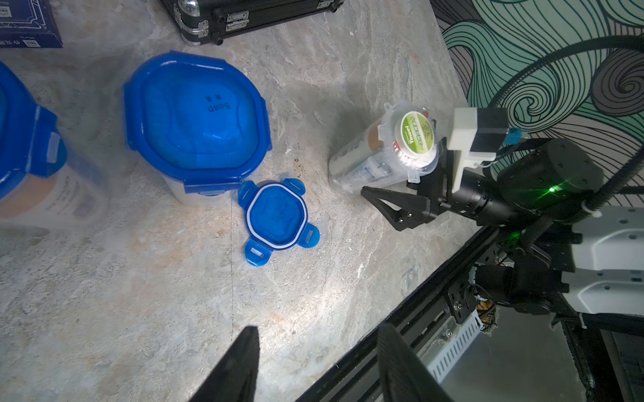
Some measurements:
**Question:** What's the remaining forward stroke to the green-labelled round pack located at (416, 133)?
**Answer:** 17.9cm

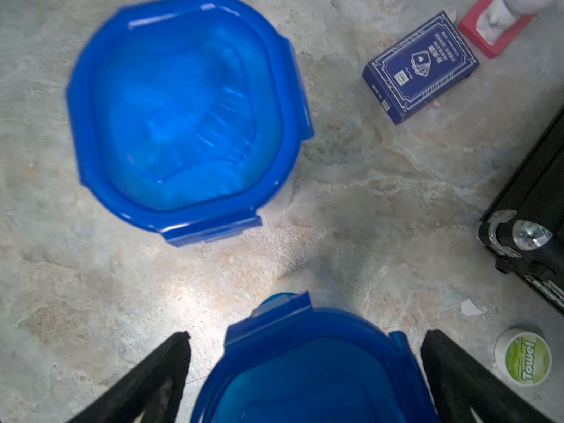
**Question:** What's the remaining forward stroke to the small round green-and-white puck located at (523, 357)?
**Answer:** 7.8cm

